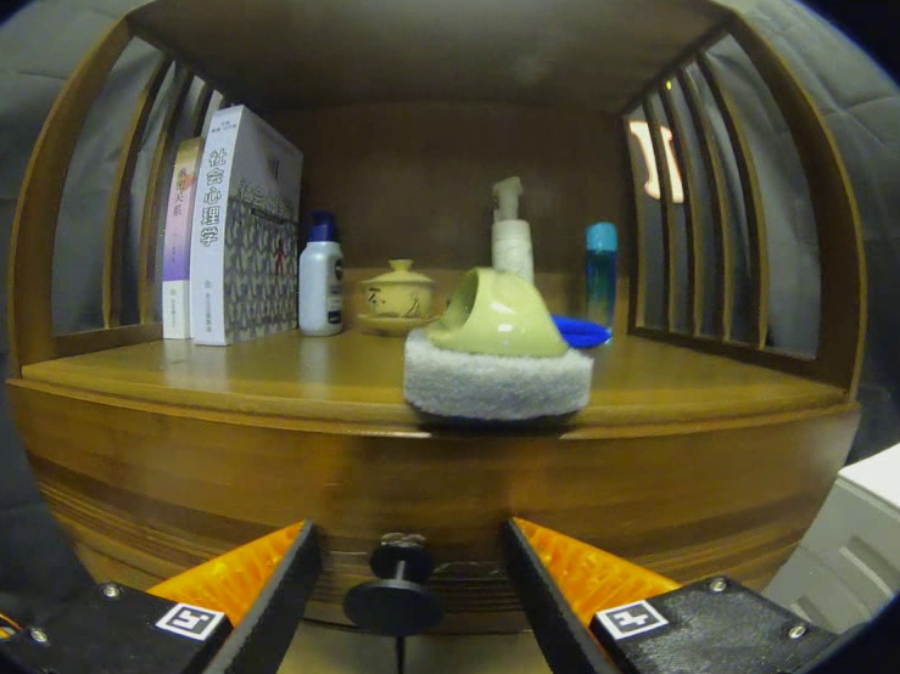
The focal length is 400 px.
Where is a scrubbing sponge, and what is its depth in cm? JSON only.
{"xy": [463, 383], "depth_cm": 13.7}
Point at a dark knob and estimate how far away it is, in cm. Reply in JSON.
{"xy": [392, 606], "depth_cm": 10.6}
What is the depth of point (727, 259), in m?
0.252
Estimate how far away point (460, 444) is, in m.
0.144
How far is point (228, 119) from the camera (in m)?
0.262
